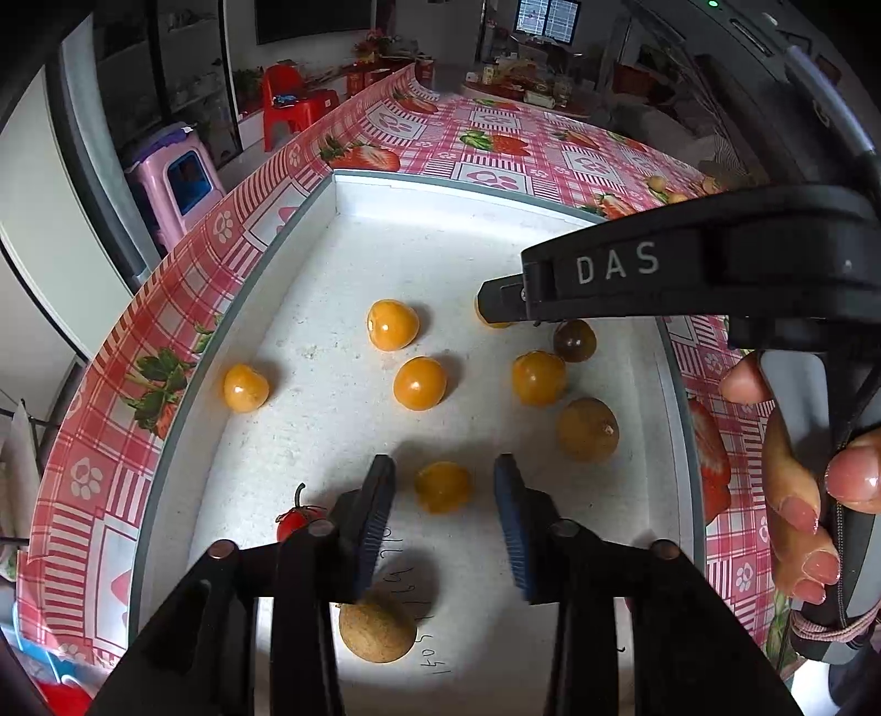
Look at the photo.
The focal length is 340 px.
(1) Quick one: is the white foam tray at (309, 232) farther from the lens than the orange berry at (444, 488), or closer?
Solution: Farther
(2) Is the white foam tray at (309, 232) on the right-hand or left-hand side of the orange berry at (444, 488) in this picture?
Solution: Left
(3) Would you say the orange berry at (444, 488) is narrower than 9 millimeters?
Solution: No
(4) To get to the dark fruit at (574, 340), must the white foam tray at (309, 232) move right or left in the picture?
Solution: Right
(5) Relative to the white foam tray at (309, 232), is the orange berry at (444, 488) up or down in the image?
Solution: Down
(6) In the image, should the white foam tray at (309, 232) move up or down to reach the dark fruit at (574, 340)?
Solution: Down
